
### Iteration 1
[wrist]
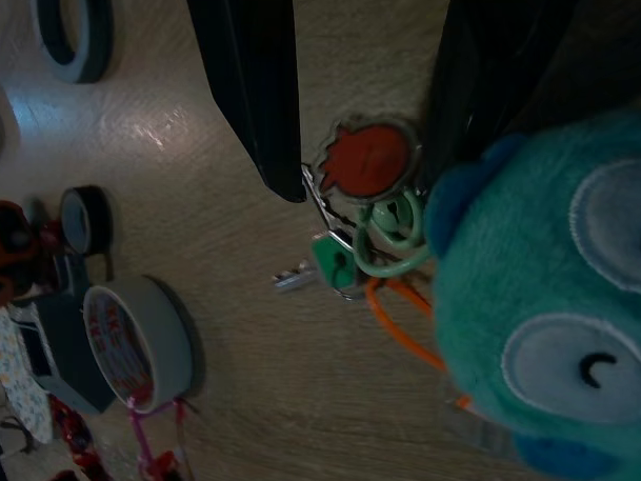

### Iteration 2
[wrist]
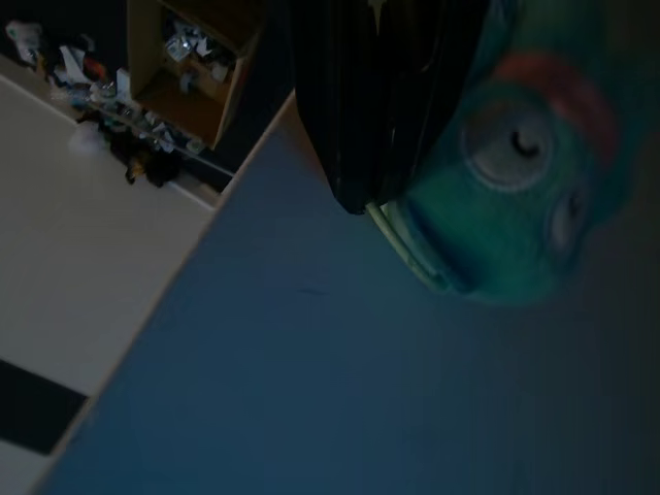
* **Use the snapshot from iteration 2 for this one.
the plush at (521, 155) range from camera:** 10.1 centimeters.
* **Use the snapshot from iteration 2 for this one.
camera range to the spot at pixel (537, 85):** 10.4 centimeters.
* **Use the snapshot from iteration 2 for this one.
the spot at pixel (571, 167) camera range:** 10.4 centimeters.
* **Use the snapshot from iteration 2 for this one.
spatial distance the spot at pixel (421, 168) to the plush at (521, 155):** 2.4 centimeters.
